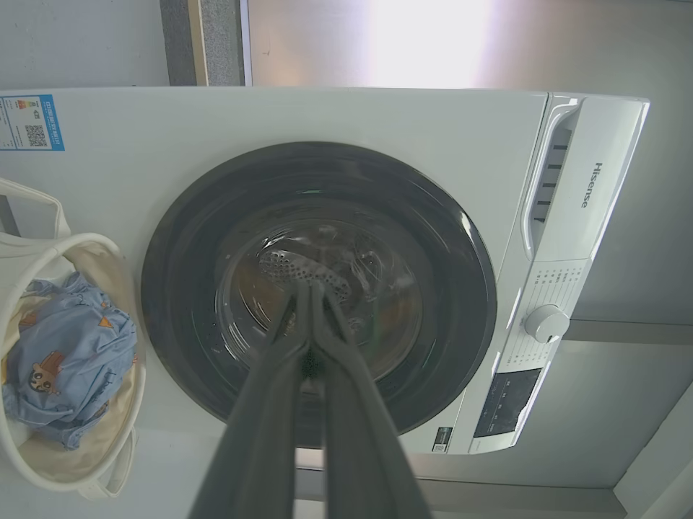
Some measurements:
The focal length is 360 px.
Operator: Checking: how far is the point at (619, 326) from my camera right now? Roughly is fine.
Robot: Around 140 cm.
Operator: I'd like to know the distance between the point at (663, 95) and the point at (619, 326). Roughly is fine.
Robot: Around 82 cm.
Operator: Could you work out the distance between the point at (644, 199) and the point at (261, 226)? Roughly is fine.
Robot: Around 131 cm.
